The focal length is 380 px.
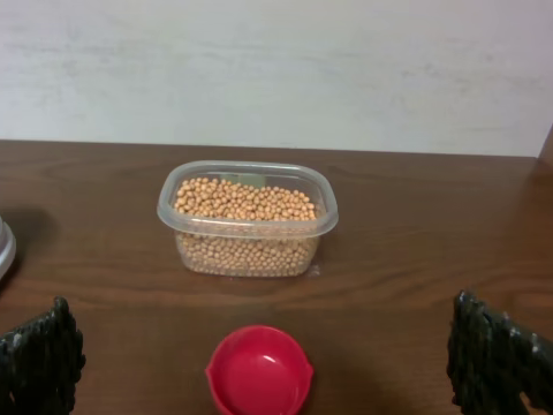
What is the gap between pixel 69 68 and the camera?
0.52m

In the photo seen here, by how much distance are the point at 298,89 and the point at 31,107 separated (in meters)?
0.41

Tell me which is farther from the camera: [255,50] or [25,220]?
[255,50]

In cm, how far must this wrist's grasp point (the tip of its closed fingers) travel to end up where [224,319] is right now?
22.6

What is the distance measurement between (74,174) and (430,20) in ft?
1.82

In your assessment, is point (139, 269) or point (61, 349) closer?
point (61, 349)

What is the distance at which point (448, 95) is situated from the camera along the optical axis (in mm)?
616

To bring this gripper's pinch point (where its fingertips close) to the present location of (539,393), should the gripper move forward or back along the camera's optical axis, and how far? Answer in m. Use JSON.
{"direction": "back", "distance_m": 0.032}

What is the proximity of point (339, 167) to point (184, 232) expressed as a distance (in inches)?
13.12

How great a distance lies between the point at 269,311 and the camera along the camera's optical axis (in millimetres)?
321

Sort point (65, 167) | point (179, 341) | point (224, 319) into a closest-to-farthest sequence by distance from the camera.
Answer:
1. point (179, 341)
2. point (224, 319)
3. point (65, 167)

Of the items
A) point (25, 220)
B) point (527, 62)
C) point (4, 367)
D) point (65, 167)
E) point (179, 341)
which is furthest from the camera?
point (527, 62)

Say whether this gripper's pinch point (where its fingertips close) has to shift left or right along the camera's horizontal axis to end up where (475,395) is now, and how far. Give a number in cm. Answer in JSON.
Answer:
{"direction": "right", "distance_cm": 4.7}

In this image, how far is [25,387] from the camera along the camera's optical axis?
2.91 inches

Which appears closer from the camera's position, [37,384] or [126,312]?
[37,384]

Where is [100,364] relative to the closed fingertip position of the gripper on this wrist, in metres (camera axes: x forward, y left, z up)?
(0.171, 0.123, -0.080)

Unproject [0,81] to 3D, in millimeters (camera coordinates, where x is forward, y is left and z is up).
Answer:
(520, 403, 184)

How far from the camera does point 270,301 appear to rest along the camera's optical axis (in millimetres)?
332

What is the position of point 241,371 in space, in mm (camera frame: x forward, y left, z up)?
(249, 24, -110)

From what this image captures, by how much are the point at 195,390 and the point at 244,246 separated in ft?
0.39

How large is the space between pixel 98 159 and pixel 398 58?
0.48 m

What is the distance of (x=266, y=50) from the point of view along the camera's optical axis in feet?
1.78

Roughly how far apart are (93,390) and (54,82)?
46.4 centimetres

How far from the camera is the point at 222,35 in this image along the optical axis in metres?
0.53

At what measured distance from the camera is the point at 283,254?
1.091ft

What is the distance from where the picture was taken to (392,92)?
60.3 cm

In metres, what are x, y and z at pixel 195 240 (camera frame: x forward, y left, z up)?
(0.320, 0.070, -0.028)
